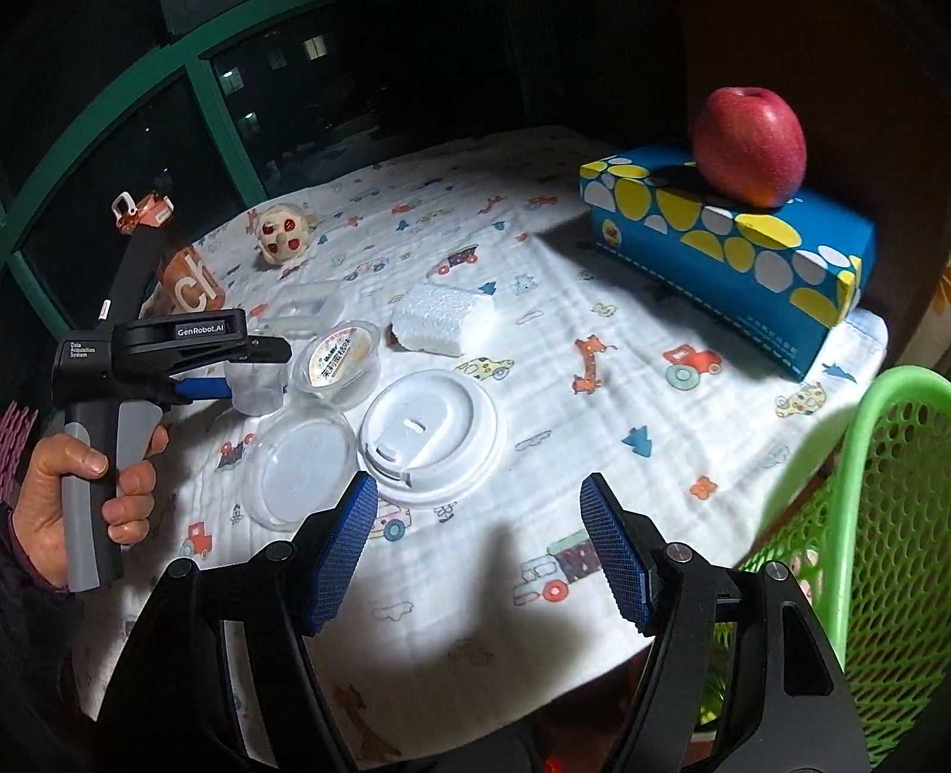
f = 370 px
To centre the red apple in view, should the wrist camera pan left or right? right
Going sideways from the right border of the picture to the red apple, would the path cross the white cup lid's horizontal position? no
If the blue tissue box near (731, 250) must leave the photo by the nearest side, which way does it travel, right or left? right
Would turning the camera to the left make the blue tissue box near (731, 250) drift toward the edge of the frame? yes
